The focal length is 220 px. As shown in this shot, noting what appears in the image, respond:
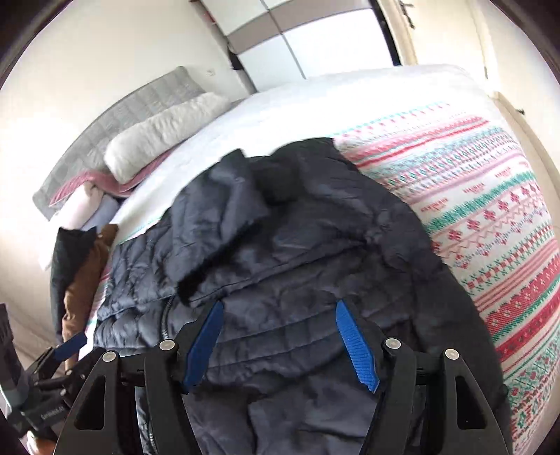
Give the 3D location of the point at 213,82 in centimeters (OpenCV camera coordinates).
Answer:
(-70.2, -169.0, 167.7)

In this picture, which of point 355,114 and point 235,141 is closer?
point 355,114

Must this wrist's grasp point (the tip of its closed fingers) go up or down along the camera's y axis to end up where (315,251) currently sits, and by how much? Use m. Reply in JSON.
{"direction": "up", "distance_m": 0.031}

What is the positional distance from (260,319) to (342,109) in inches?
20.30

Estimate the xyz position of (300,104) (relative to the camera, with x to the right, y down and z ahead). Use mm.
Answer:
(63, -465, 602)

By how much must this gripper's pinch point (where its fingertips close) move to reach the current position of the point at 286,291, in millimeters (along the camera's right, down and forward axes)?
(4, 1, 39)

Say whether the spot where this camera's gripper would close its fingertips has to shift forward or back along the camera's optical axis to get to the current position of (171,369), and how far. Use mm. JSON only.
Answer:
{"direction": "back", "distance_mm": 73}

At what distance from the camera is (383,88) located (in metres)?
0.463

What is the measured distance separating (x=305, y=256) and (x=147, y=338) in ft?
0.728

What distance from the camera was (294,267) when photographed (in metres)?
0.176

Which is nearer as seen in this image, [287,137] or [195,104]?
[287,137]

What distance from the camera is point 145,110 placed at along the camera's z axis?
1243 millimetres

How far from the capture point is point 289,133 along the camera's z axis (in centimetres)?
46.0

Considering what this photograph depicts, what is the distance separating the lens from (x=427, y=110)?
0.300m

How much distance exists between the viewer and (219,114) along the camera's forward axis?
1173 millimetres

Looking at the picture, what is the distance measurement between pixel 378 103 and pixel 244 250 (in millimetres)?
486

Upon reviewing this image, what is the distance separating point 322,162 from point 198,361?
237 mm

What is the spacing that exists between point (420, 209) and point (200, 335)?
21.7 cm

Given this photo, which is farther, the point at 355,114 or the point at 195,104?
the point at 195,104

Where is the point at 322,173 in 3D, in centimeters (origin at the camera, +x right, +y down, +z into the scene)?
(4.6, -7.8, 22.5)

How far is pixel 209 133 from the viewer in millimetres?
892

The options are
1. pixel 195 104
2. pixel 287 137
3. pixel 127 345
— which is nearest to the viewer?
pixel 127 345

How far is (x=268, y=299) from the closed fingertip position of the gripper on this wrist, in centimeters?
4.5

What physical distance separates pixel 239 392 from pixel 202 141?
96.4 cm

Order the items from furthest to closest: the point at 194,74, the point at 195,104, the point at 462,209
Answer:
the point at 194,74
the point at 195,104
the point at 462,209

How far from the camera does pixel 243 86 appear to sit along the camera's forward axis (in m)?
1.937

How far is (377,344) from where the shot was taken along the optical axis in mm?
70
